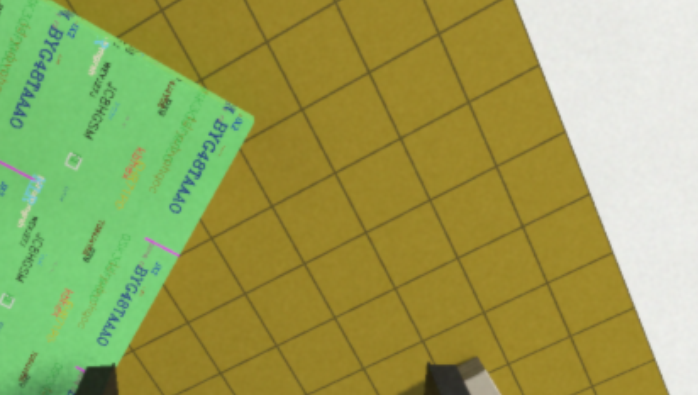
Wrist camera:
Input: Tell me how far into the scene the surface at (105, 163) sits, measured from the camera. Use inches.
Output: approx. 9.1 inches
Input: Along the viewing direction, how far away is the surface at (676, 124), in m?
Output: approx. 0.268 meters
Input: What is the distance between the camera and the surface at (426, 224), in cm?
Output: approx. 26.6 centimeters
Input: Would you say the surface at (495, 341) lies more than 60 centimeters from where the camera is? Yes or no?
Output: no
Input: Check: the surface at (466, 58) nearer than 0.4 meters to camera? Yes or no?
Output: yes
